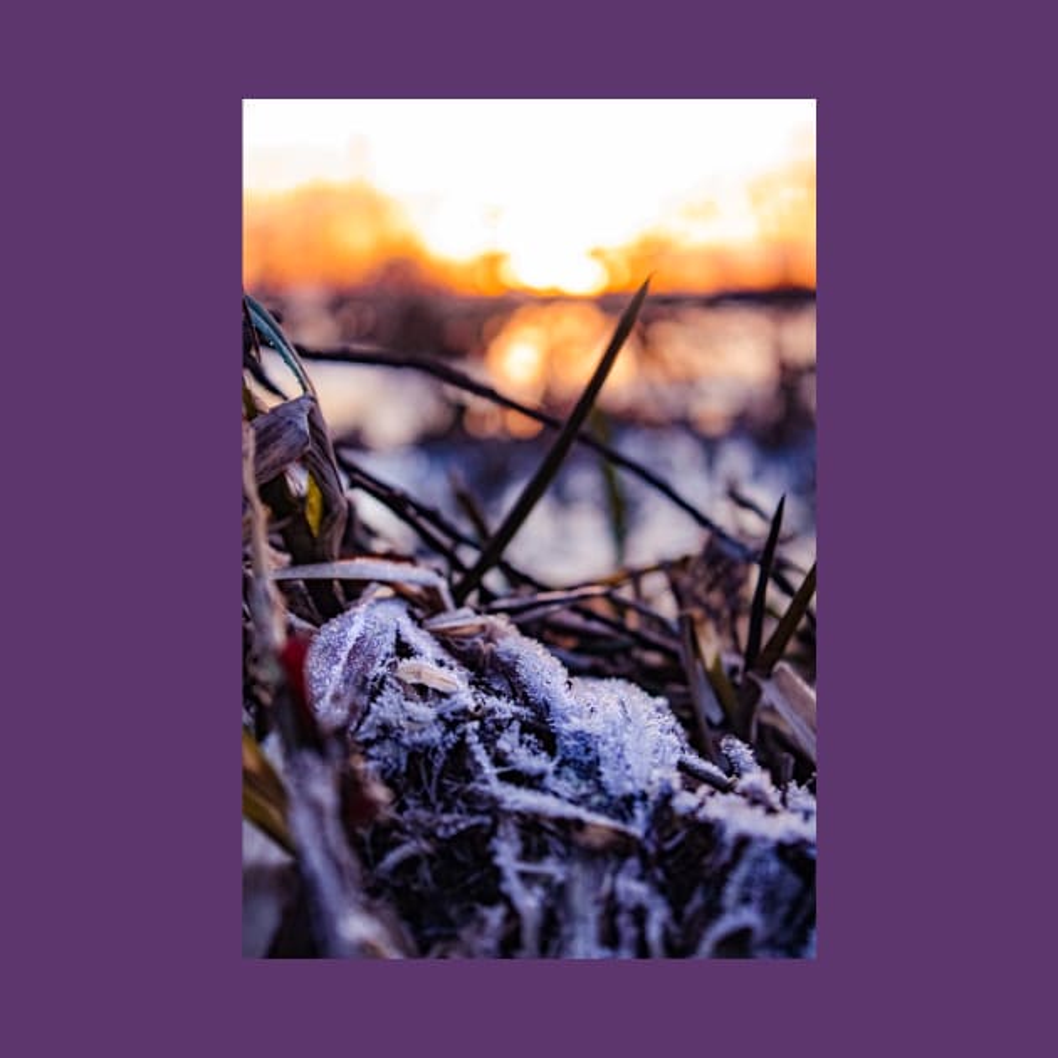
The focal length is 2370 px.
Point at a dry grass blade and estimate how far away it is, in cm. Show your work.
Position in the image: (551, 457)
Endpoints: (460, 602), (649, 279)
Size in pixels = sqrt((649 - 460)**2 + (602 - 279)**2) = 374 px
Real size ~ 8.0 cm
Distance = focal length * real size / size in pixels = 2370 * 8.0 / 374 = 50.7 cm
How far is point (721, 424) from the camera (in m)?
0.687
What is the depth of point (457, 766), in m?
0.460
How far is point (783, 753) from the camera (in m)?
0.505
